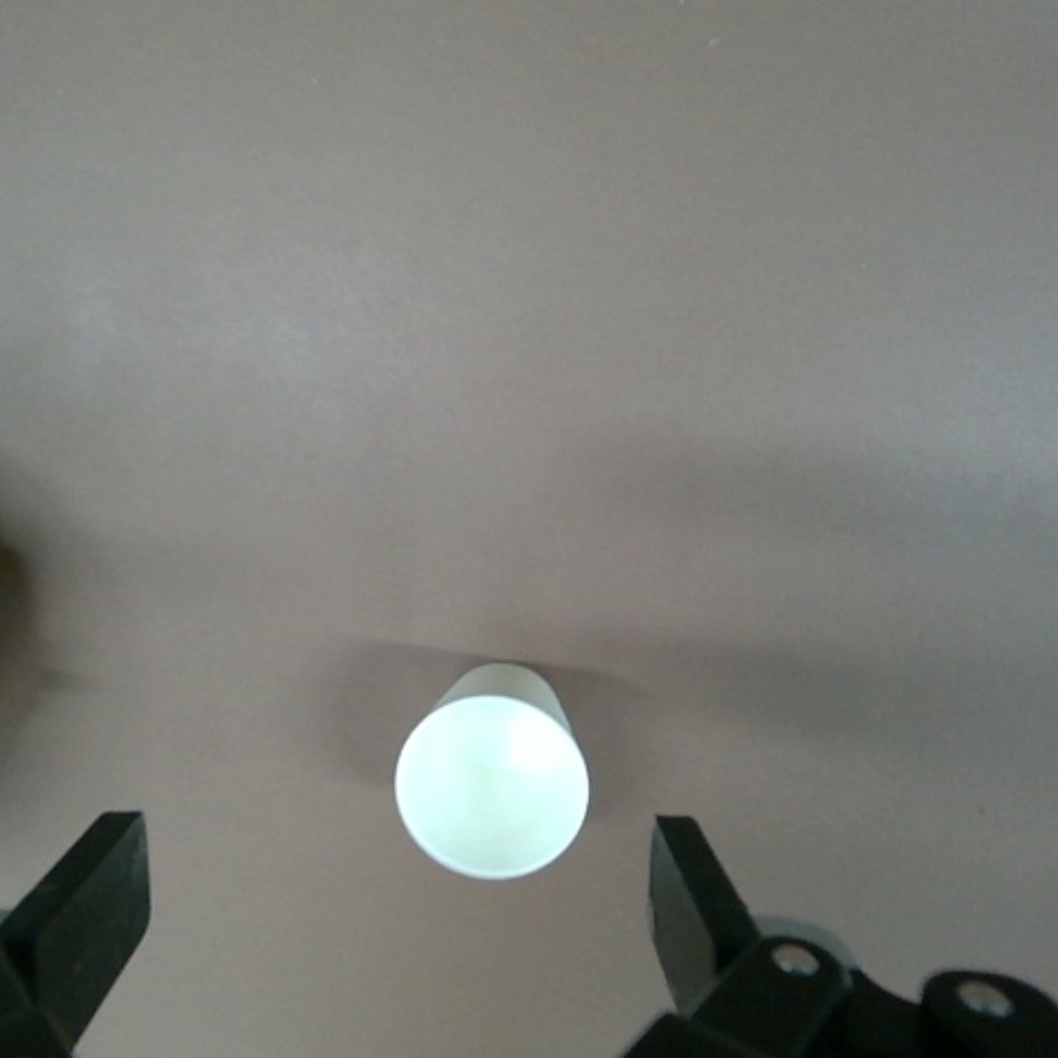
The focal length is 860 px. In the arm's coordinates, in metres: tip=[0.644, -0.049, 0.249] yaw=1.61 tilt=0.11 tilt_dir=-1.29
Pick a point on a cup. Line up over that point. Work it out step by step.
Cup: at (490, 772)
Going straight down, the gripper lands at: (485, 607)
Error right in the image ≈ 0.006 m
Error up in the image ≈ -0.051 m
Image right, in the arm's axes = (cos(yaw), sin(yaw)) = (cos(1.61), sin(1.61)) = (-0.039, 0.999)
Image up, in the arm's axes = (-sin(yaw), cos(yaw)) = (-0.999, -0.039)
Move = error right * image right + error up * image up = 0.006 * (-0.039, 0.999) + (-0.051) * (-0.999, -0.039) = (0.051, 0.008) m
New position = tip + move = (0.644, -0.049) + (0.051, 0.008) = (0.695, -0.041) m
Distance to move = sqrt(0.051^2 + 0.008^2) = 0.052 m
Lined up before moving (within 0.02 m)? 0.052 >= 0.02, so no
